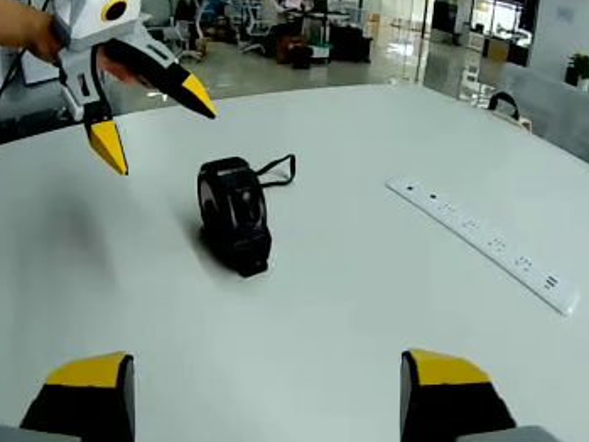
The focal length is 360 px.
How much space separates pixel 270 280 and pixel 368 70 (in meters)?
4.720

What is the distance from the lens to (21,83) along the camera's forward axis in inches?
38.99

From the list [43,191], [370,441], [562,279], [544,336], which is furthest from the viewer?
[43,191]

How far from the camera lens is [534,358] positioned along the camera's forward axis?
0.248 meters

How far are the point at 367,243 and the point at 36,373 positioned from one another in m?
0.331

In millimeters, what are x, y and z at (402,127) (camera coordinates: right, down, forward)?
(220, -184, 678)

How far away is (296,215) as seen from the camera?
0.404m

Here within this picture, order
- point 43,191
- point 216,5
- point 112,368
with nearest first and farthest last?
point 112,368, point 43,191, point 216,5

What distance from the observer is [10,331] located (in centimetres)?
22.1

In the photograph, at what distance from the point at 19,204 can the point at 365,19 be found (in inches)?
226.64

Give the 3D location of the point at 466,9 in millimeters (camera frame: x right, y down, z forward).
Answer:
(3050, -3519, 4820)

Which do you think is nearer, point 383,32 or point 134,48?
point 134,48

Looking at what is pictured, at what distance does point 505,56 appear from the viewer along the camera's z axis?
4.635 meters

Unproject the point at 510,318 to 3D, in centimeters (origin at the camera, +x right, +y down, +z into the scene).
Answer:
(20.7, 9.7, 28.8)

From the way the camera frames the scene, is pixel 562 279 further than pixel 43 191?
No

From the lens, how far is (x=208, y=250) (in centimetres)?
34.3

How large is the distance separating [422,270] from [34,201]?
471 millimetres

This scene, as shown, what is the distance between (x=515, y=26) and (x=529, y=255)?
19.913ft

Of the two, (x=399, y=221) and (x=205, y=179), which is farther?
(x=399, y=221)

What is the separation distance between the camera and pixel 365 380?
24.0 cm

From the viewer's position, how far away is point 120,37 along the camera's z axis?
27.7 cm

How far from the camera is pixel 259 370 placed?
0.790 feet

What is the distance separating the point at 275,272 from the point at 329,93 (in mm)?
633
